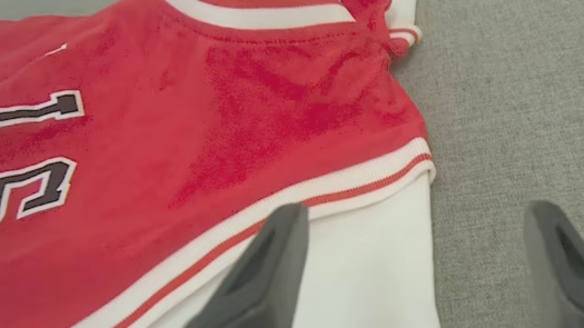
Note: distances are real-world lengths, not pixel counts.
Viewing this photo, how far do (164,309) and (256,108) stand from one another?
0.078m

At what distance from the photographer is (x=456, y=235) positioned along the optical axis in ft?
0.552

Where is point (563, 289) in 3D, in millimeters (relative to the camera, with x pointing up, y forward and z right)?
(-20, 77, 41)

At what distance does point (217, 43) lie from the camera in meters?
0.219

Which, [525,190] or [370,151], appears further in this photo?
[370,151]

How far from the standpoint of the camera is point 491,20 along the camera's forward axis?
23.2 centimetres

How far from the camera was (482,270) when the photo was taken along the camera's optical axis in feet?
0.518

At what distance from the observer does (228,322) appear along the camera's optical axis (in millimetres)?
82

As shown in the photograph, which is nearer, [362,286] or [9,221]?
[362,286]

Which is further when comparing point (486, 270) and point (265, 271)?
point (486, 270)

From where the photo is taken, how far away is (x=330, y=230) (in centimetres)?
18.2

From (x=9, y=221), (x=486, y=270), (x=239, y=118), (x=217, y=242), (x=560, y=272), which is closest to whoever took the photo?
(x=560, y=272)

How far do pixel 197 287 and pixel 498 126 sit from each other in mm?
117

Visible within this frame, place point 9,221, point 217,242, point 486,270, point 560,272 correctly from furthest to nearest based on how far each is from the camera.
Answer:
point 9,221 → point 217,242 → point 486,270 → point 560,272

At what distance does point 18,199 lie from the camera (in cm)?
24.1

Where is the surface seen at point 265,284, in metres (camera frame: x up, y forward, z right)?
(-0.019, 0.089, -0.004)

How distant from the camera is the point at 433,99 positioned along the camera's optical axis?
210 mm

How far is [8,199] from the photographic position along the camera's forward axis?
24.2cm

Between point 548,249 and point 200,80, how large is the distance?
16.5cm

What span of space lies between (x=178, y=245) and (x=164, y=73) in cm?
8.0

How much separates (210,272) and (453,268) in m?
0.077

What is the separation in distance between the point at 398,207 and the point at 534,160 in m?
0.050

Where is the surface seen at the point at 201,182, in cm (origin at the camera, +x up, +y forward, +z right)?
(-0.7, 21.2, -3.1)
